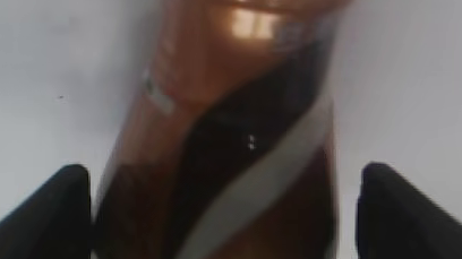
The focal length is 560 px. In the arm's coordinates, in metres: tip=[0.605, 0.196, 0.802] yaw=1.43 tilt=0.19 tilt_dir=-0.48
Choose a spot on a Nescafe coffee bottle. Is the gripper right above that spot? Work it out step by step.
Nescafe coffee bottle: at (215, 209)
Going straight down, the gripper lands at: (225, 204)
Error right in the image ≈ 0.000 m
Error up in the image ≈ 0.017 m
Image right, in the arm's axes = (cos(yaw), sin(yaw)) = (cos(1.43), sin(1.43)) = (0.140, 0.990)
Image up, in the arm's axes = (-sin(yaw), cos(yaw)) = (-0.990, 0.140)
Move = error right * image right + error up * image up = 0.000 * (0.140, 0.990) + 0.017 * (-0.990, 0.140) = (-0.017, 0.002) m
New position = tip + move = (0.605, 0.196) + (-0.017, 0.002) = (0.588, 0.198) m
Length of the move = sqrt((-0.017)^2 + 0.002^2) = 0.017 m
Lined up (within 0.02 m)? 0.017 < 0.02, so yes
